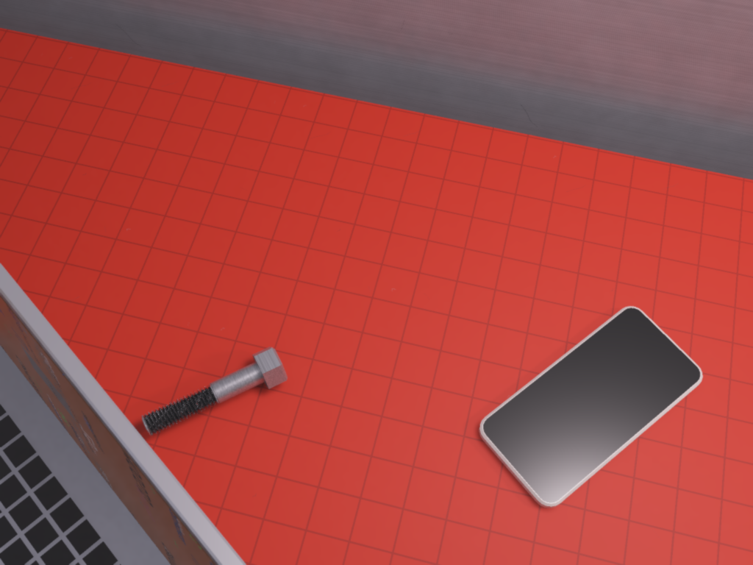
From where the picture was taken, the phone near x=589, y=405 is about 594 millimeters away.
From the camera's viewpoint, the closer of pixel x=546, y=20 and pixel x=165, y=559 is pixel x=165, y=559.
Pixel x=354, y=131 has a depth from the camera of 711 millimeters.
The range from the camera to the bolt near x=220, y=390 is 586 millimeters.
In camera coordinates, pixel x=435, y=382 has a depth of 610 millimeters.
